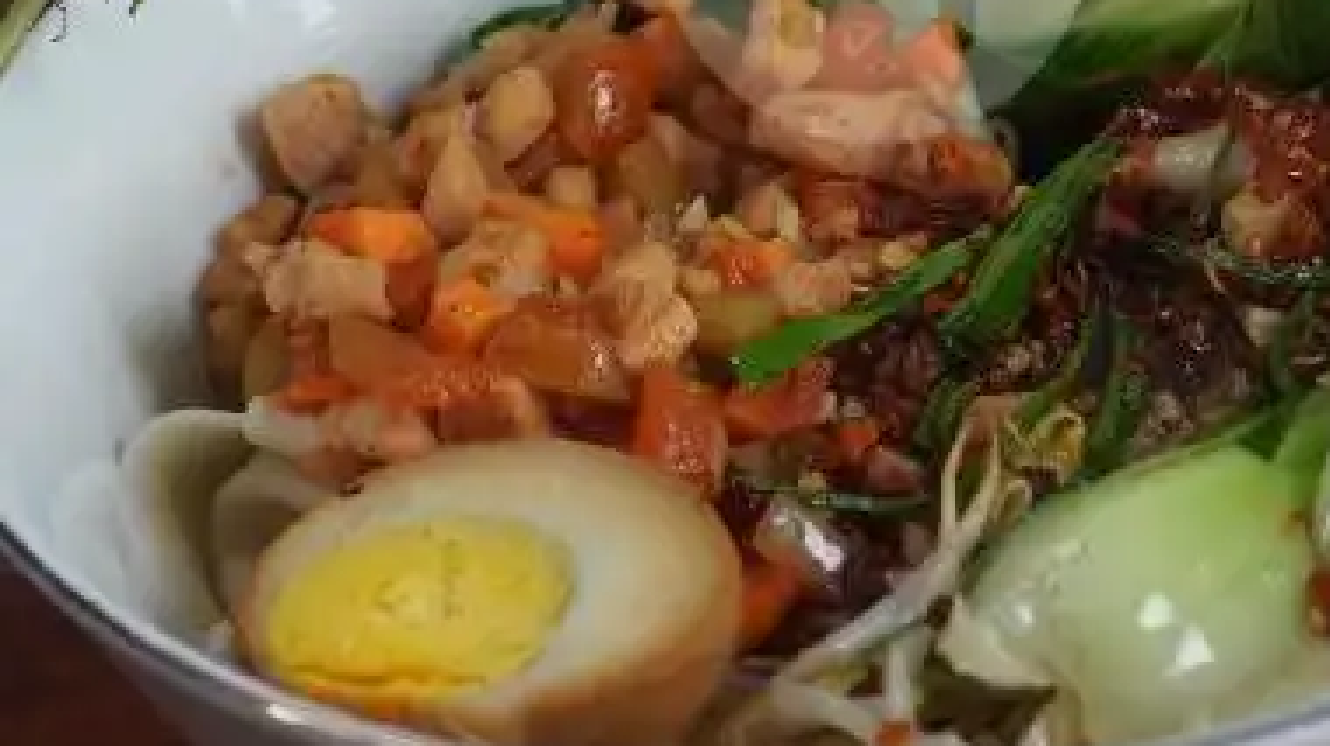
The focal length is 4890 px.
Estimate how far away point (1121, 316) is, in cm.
59.2
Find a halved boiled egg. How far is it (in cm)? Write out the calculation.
Pixel: (505, 600)
Opposite edges: (246, 597), (736, 607)
Size in pixels = √((736 − 246)² + (607 − 597)²) = 490 px
Actual size ≈ 5.4 cm
Distance from the camera = focal length × actual size / size in pixels = 4890 × 5.4 / 490 = 53.9 cm
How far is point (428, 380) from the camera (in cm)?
57.5
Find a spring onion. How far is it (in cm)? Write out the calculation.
Pixel: (859, 313)
Opposite edges: (736, 376), (988, 239)
Size in pixels = √((988 − 736)² + (376 − 239)²) = 287 px
Actual size ≈ 3.4 cm
Distance from the camera = focal length × actual size / size in pixels = 4890 × 3.4 / 287 = 57.9 cm
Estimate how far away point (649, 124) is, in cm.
63.2
